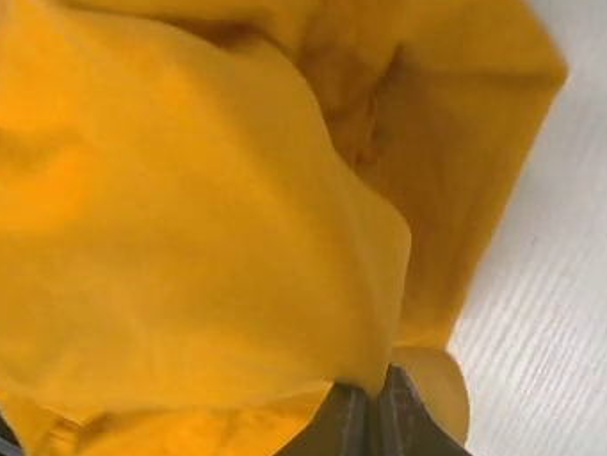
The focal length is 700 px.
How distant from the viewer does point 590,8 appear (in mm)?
239

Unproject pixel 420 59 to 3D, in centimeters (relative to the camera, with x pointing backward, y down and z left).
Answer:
(-25.5, -6.0, -4.3)

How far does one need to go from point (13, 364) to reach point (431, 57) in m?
0.198

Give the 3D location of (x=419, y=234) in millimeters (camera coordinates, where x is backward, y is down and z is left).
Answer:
(-270, 3, -45)

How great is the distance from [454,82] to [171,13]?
0.100 metres

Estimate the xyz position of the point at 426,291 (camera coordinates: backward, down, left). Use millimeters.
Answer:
(-274, 25, -49)

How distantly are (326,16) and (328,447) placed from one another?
0.634 ft

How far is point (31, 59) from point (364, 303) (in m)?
0.168

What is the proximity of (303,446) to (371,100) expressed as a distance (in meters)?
0.189

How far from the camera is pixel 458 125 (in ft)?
0.842

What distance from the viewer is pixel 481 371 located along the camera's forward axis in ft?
0.912

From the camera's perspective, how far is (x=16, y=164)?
277mm

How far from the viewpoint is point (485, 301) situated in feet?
0.893

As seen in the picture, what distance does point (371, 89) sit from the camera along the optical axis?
264mm

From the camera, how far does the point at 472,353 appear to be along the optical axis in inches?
10.94

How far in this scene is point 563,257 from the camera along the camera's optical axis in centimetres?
25.7

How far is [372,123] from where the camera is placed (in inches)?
10.57
